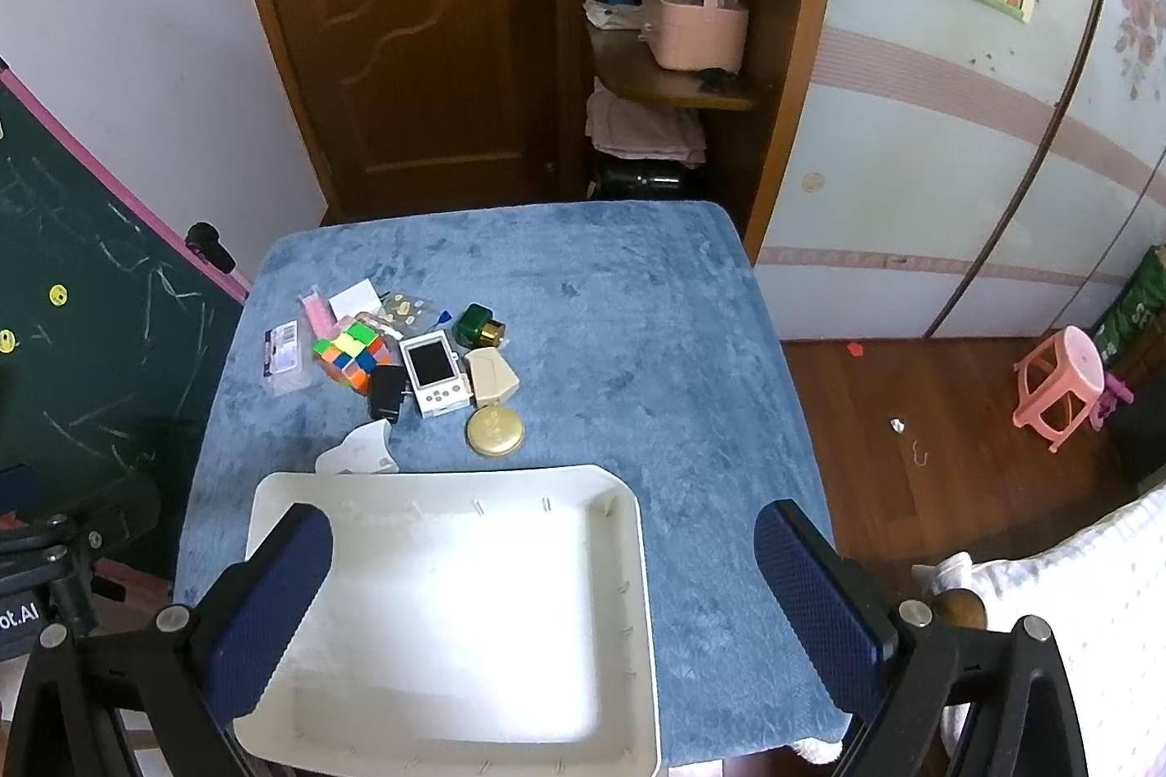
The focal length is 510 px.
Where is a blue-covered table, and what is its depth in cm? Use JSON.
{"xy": [620, 314], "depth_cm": 55.2}
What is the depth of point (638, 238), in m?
0.618
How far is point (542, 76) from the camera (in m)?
1.278
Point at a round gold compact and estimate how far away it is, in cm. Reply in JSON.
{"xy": [494, 431], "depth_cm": 46.3}
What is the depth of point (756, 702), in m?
0.320
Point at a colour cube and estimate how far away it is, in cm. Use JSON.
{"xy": [349, 351], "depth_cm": 48.0}
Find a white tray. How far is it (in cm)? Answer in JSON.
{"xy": [620, 602], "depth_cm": 37.9}
